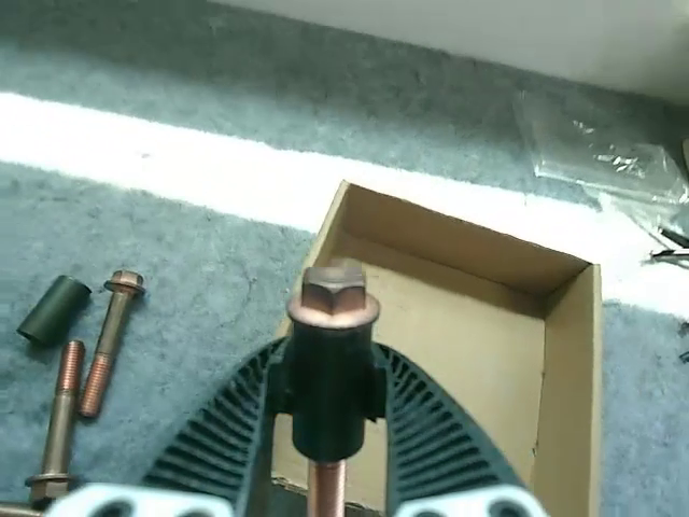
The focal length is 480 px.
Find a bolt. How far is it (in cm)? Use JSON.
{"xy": [125, 284], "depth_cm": 25.3}
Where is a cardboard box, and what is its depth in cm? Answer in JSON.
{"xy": [493, 311], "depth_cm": 29.9}
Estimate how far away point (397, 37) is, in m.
0.419
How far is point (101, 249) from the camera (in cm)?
27.7
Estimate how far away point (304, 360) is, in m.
0.111
